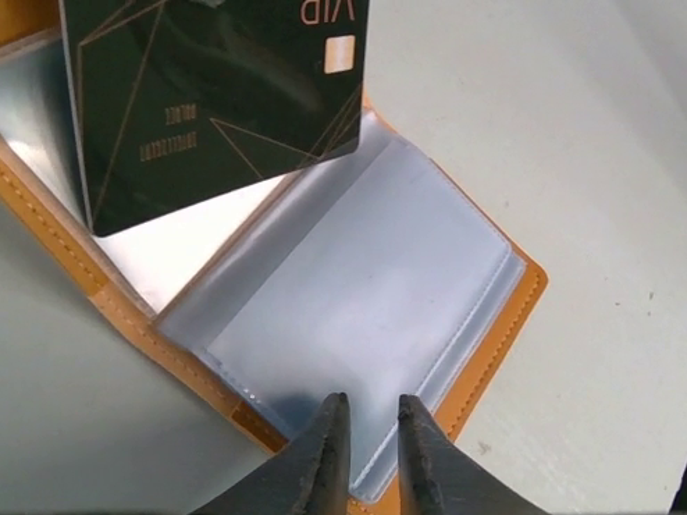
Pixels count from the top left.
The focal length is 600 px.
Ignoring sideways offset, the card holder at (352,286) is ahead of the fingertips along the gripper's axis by 0.031 m.
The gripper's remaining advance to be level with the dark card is 0.044 m.
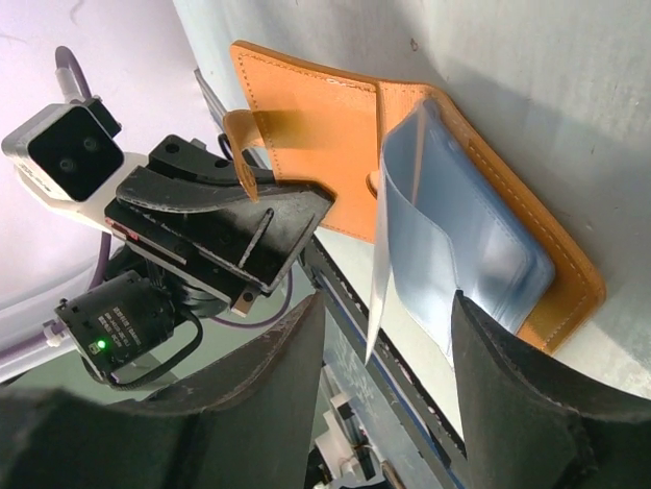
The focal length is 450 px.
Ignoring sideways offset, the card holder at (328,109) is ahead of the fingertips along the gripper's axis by 0.064 m.
